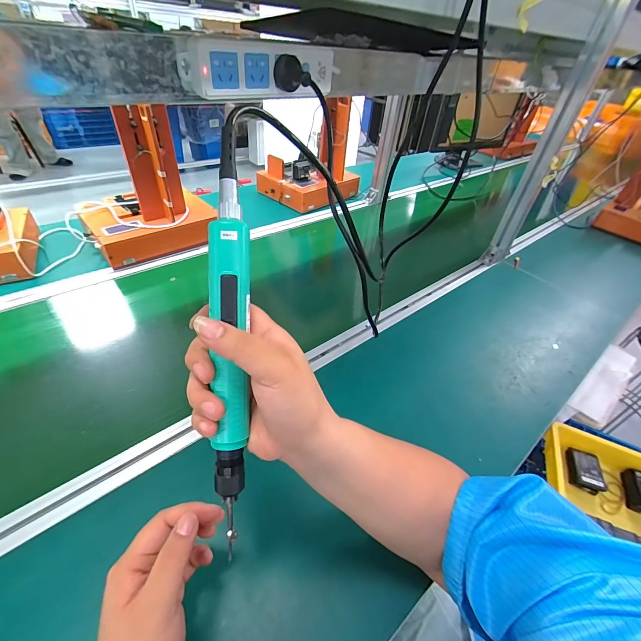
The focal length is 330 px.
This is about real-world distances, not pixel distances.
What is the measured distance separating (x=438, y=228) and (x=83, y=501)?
136.6 centimetres

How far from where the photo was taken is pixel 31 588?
32.5cm

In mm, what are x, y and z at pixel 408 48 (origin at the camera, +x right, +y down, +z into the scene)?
(149, -461, 559)

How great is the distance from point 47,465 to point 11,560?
13.2 centimetres

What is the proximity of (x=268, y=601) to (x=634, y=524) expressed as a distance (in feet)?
2.83

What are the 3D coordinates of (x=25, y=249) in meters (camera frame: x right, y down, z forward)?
(-0.599, -0.143, 0.669)

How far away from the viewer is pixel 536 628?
228 millimetres

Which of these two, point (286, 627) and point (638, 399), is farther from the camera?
point (638, 399)

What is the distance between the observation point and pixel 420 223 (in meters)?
1.35

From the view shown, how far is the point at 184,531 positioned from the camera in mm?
253

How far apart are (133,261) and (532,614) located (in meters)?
0.82

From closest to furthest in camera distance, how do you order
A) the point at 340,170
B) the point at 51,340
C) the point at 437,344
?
the point at 437,344 → the point at 51,340 → the point at 340,170

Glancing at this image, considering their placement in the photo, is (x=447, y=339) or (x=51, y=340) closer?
(x=447, y=339)

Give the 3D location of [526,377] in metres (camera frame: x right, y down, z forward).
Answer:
(0.363, 0.100, 0.581)

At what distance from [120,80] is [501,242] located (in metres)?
0.84

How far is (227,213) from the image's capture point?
9.26 inches

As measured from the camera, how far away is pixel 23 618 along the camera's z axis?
1.016ft

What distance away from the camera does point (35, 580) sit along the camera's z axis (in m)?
0.33

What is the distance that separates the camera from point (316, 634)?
1.013ft

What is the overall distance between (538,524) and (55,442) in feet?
1.93

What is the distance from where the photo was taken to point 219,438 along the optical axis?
23.8 cm

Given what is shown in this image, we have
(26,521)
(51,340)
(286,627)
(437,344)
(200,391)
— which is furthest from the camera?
(51,340)
